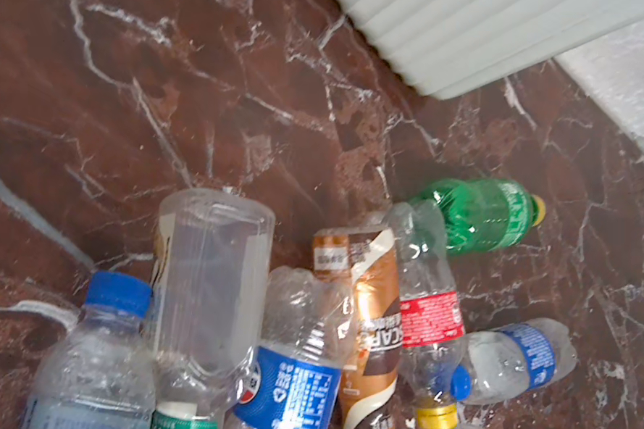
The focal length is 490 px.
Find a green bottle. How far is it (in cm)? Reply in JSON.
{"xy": [494, 211], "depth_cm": 39.9}
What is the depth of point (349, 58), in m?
0.421
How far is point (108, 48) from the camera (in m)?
0.307
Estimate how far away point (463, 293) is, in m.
0.461
